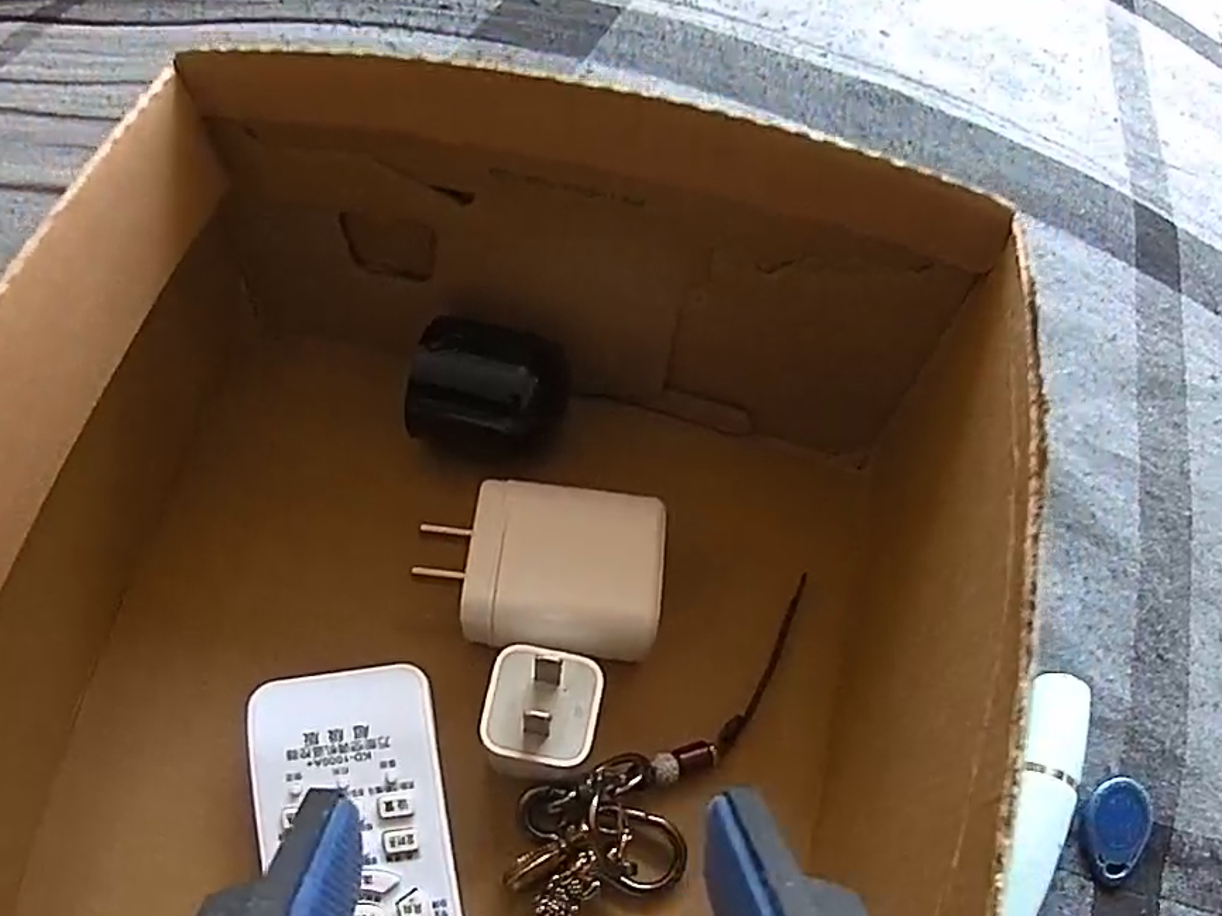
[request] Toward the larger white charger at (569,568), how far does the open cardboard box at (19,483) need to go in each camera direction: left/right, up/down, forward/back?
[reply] 12.2 centimeters right, 1.8 centimeters down, 5.2 centimeters forward
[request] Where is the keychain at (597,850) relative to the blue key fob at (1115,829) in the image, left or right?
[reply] left
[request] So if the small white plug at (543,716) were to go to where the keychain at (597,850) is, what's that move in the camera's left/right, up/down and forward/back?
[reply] 1.3 centimeters right, 3.6 centimeters down, 1.2 centimeters forward
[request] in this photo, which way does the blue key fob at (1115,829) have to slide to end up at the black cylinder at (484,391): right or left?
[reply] left
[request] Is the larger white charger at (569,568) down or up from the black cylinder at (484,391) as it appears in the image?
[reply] down
